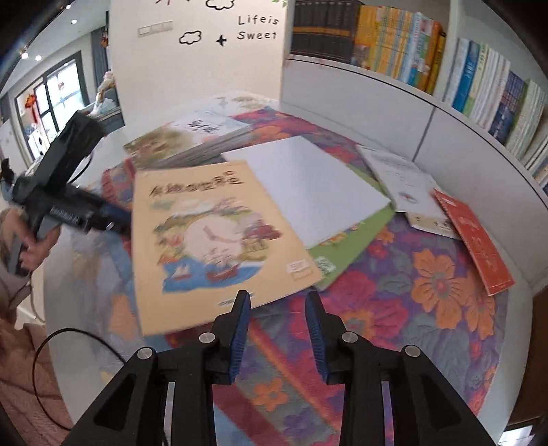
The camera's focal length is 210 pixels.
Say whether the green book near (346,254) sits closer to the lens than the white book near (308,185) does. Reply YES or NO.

YES

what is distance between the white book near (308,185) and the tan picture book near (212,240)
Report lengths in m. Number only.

0.151

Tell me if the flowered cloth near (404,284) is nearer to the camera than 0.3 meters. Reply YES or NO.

YES

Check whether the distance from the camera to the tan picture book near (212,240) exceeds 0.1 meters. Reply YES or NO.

YES

